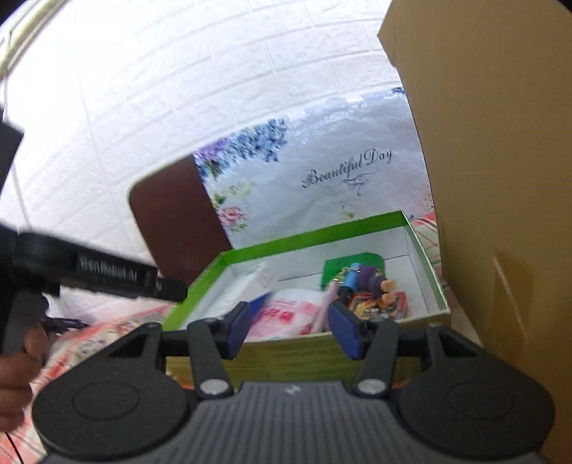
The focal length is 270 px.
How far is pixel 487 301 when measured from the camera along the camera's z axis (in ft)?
0.495

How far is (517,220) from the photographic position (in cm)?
9.5

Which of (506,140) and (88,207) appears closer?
(506,140)

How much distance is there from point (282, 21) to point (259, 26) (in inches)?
1.77

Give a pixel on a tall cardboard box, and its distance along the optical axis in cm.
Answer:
[501,178], 10.1 cm

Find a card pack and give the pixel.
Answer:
(379, 305)

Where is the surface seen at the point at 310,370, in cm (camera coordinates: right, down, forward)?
(1.2, 9.1, 18.2)

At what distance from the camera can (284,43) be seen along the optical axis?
1.219 ft

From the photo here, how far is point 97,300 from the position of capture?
499 mm

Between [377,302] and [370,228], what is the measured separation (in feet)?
0.387

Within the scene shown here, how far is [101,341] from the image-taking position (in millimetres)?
313

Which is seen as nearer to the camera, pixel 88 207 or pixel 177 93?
pixel 177 93

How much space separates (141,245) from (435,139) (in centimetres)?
51.4

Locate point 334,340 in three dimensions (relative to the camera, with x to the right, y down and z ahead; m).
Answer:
(0.027, 0.061, 0.164)

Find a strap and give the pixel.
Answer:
(372, 280)

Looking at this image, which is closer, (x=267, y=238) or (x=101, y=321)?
(x=267, y=238)

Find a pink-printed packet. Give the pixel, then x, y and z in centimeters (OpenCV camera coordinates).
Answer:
(286, 314), at (-0.7, 6.6, 25.5)

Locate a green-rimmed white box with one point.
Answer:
(424, 264)

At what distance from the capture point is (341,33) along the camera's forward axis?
1.205 ft

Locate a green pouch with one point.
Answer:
[348, 260]

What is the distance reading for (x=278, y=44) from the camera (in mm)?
372

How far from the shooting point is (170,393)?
0.050m

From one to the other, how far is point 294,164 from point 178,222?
225 millimetres
